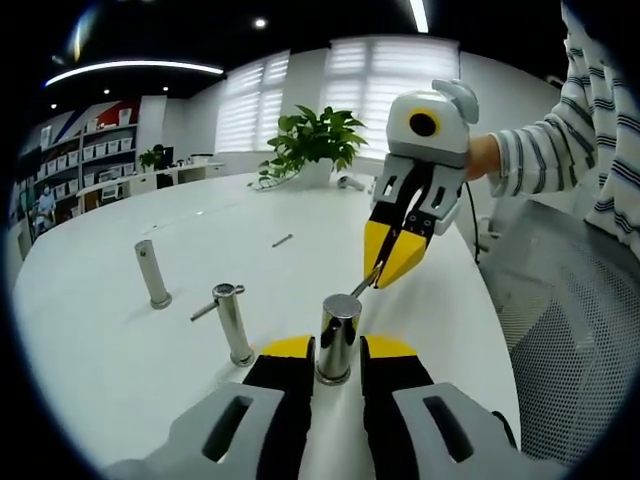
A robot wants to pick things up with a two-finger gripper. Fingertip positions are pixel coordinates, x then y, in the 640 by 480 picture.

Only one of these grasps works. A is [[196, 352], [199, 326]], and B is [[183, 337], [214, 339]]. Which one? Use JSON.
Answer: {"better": "A", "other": "finger_hits_object"}

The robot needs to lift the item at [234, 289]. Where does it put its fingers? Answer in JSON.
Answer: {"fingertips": [[191, 354], [264, 313]]}

